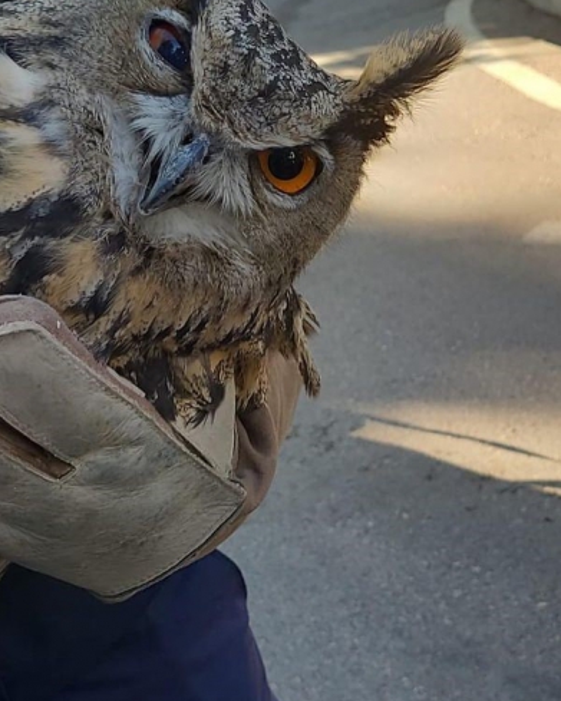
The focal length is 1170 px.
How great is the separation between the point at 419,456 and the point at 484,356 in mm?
562

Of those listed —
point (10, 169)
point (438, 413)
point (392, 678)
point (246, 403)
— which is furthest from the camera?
point (438, 413)

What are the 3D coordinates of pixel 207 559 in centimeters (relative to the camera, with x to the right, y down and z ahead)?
(-10, 28, 156)

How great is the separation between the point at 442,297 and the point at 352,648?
178 cm

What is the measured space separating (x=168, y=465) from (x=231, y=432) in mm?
219

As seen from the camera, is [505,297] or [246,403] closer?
[246,403]

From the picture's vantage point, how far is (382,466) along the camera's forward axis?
138 inches

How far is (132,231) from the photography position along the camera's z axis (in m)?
1.30

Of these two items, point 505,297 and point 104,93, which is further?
point 505,297

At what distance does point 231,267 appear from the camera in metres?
1.38

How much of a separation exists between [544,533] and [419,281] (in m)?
1.63

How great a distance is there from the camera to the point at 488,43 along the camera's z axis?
7.03 metres

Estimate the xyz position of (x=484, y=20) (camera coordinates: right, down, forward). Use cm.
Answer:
(132, -213, 751)

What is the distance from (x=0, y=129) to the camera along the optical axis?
4.16 ft

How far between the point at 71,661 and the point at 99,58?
711mm

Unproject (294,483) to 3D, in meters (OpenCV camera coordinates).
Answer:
(0.04, 0.40, 3.53)

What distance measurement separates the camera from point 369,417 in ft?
12.3

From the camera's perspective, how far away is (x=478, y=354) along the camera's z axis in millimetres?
3903

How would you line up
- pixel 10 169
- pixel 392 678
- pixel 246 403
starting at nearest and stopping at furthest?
pixel 10 169
pixel 246 403
pixel 392 678

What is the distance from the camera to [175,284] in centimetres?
133

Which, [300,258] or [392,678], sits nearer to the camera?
[300,258]

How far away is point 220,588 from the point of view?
1546mm

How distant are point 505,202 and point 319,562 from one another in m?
2.27
